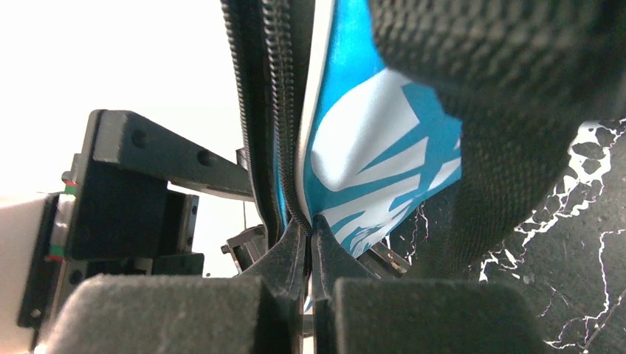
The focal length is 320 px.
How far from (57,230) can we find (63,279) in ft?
0.06

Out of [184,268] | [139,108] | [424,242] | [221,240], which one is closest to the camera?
[184,268]

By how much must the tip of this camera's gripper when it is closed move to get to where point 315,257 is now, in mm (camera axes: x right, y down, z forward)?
(2, 3, -56)

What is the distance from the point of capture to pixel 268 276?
7.9 centimetres

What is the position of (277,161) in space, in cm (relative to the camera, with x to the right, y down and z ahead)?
(-1.2, -0.6, 10.7)

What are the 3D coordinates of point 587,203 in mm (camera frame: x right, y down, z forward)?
(187, 16, 215)

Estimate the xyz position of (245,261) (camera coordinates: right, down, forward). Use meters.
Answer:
(-0.094, 0.112, 0.439)

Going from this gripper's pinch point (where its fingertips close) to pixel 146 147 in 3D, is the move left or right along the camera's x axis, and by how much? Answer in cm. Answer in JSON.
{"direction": "left", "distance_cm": 6.7}

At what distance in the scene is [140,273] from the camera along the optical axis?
0.518ft

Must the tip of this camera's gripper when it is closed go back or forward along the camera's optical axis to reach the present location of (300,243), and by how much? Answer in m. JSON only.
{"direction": "back", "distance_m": 0.043}

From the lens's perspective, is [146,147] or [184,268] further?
[184,268]

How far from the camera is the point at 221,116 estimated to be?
679 millimetres

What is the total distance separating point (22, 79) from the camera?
1.553 feet

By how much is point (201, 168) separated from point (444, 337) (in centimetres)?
14.2

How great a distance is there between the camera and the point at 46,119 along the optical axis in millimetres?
508

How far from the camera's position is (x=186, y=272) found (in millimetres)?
189

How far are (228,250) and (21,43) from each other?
427 mm

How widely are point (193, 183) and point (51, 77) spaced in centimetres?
51.6

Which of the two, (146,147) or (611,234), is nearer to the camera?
(146,147)

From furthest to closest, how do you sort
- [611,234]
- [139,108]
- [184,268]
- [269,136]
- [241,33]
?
[139,108] > [611,234] > [184,268] > [269,136] > [241,33]

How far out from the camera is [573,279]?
0.23 meters

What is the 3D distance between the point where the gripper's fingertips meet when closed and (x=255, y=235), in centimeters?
32.7

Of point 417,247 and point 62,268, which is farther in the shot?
point 417,247

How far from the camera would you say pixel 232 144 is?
0.72 metres

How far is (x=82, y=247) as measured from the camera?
12.1 cm

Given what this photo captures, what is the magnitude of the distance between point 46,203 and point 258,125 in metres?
0.09

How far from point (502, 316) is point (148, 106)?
0.67 metres
